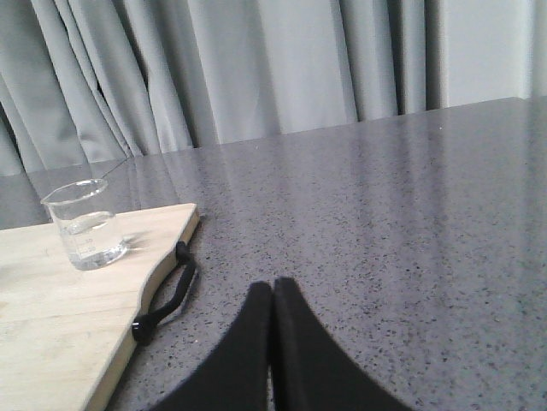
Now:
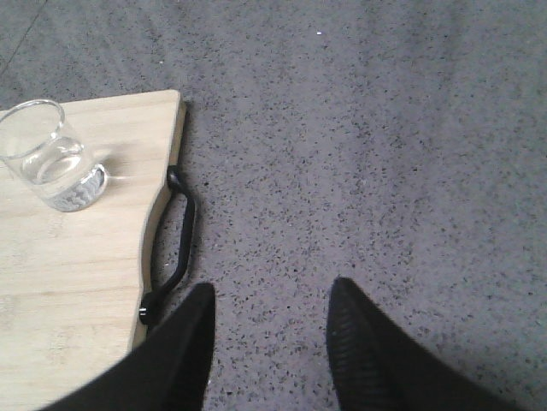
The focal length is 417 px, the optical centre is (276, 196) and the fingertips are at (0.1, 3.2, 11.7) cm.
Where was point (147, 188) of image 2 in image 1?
[157, 252]
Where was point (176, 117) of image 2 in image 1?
[190, 216]
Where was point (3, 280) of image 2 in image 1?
[19, 312]
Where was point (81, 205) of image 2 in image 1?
[99, 266]
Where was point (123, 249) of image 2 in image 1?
[128, 286]
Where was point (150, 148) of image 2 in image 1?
[166, 232]
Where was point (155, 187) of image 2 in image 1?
[165, 251]
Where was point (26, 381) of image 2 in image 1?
[16, 372]
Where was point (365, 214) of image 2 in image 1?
[341, 265]
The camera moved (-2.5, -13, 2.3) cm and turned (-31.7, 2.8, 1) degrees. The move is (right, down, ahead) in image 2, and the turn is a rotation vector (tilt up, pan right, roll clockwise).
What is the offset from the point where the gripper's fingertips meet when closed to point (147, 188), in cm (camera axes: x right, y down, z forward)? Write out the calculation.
In image 1: (157, 252)
Lens distortion: small
Corrected for the turn = (157, 252) rotated by (31.7, -2.8, -1) degrees = (122, 11)
Disparity in y = 11 - 188 = -177 px
Pixels from centre = 11 - 196 = -185 px
Depth = (focal length * move down - pixels from centre * move ahead) / disparity = (417 * (-13) - (-185) * 2.3) / (-177) = (-5421 - (-425.5)) / (-177) = -4995.5 / (-177) = 28.2 cm
Right of the camera = (x - centre x) * depth / focal length = (147 - 276) * 28.2 / 417 = -8.7 cm
Down from the camera = (y - centre y) * depth / focal length = (188 - 196) * 28.2 / 417 = -0.5 cm
From the fingertips = (right, down, depth) - fingertips = (-8.7, -0.5, 28.2) - (0.1, 3.2, 11.7) = (-8.8, -3.7, 16.5) cm
Between the fingers? no
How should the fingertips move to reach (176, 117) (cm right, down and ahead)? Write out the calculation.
In image 1: (190, 216)
Lens distortion: small
Corrected for the turn = (190, 216) rotated by (31.7, -2.8, -1) degrees = (152, -34)
Disparity in y = -34 - 117 = -151 px
Pixels from centre = -34 - 196 = -230 px
Depth = (focal length * move down - pixels from centre * move ahead) / disparity = (417 * (-13) - (-230) * 2.3) / (-151) = (-5421 - (-529)) / (-151) = -4892 / (-151) = 32.4 cm
Right of the camera = (x - centre x) * depth / focal length = (176 - 276) * 32.4 / 417 = -7.8 cm
Down from the camera = (y - centre y) * depth / focal length = (117 - 196) * 32.4 / 417 = -6.1 cm
From the fingertips = (right, down, depth) - fingertips = (-7.8, -6.1, 32.4) - (0.1, 3.2, 11.7) = (-7.9, -9.3, 20.7) cm
Between the fingers? no
